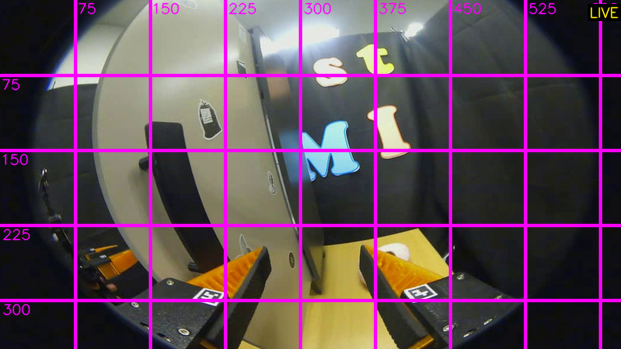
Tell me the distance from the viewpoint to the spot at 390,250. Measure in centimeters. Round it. approximately 51 cm
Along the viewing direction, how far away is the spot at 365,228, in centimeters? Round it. approximately 88 cm
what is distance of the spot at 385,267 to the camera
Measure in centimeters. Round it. approximately 10 cm
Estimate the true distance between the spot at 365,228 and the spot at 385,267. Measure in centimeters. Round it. approximately 85 cm
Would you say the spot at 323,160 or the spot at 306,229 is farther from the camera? the spot at 323,160
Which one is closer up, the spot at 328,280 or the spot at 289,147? the spot at 289,147
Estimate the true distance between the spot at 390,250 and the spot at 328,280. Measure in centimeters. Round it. approximately 24 cm
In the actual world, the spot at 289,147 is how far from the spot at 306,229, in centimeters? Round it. approximately 24 cm
